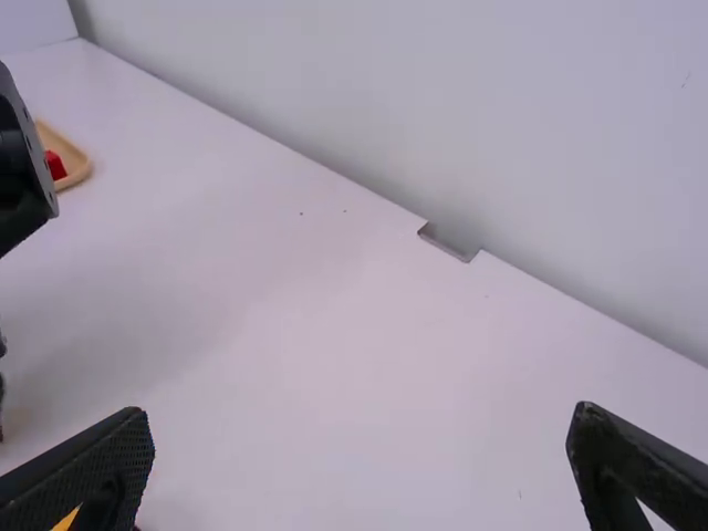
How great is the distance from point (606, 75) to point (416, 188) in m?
0.218

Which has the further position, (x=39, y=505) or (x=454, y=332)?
(x=454, y=332)

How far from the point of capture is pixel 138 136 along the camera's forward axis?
546mm

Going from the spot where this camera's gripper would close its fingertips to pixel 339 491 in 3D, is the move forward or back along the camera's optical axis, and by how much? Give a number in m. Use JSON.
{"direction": "forward", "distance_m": 0.183}

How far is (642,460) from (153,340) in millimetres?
343

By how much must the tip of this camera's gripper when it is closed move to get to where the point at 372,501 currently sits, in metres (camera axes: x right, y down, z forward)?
(0.010, 0.113, 0.180)

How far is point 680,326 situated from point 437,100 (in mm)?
314

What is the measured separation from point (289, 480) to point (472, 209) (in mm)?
326

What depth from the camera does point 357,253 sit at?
1.433 ft

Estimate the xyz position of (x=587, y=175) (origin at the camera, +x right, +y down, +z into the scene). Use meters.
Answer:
(0.204, -0.084, 0.379)

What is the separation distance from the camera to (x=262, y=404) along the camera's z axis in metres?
0.314

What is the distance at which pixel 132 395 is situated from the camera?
0.308m

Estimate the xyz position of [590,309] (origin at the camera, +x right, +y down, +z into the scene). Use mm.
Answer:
(226, 37, 416)

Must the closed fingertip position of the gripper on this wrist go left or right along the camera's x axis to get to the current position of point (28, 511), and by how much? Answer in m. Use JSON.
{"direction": "left", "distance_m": 0.047}

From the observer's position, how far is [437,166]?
46.9 cm

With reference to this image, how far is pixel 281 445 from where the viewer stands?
295 millimetres

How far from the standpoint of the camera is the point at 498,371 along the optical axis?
0.355 m

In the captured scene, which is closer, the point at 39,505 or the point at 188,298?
the point at 39,505

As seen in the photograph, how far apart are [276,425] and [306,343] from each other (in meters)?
0.073

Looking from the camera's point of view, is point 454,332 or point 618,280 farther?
point 618,280

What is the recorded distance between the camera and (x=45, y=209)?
0.182m

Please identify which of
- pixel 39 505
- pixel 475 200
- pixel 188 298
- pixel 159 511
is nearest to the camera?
pixel 39 505

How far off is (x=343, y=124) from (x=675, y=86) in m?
0.325

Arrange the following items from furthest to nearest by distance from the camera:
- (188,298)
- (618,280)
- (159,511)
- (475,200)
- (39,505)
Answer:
(475,200) > (618,280) > (188,298) > (159,511) > (39,505)

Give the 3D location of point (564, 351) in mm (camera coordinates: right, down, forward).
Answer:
(182, 70, 376)

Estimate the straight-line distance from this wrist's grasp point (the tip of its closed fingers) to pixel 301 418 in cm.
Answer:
23.0

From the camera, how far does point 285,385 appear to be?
12.86 inches
